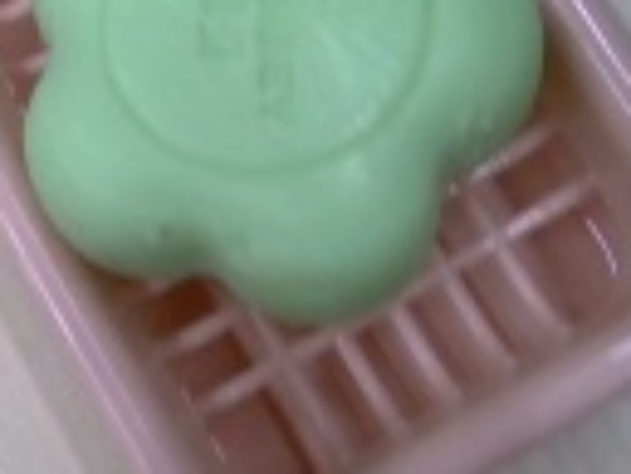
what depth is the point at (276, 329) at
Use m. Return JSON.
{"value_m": 0.152}
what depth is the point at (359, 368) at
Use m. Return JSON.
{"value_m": 0.150}
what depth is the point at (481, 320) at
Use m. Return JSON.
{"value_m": 0.152}
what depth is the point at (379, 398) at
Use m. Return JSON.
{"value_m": 0.149}
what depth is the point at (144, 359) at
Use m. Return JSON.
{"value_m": 0.138}
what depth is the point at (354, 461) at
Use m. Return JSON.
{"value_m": 0.142}
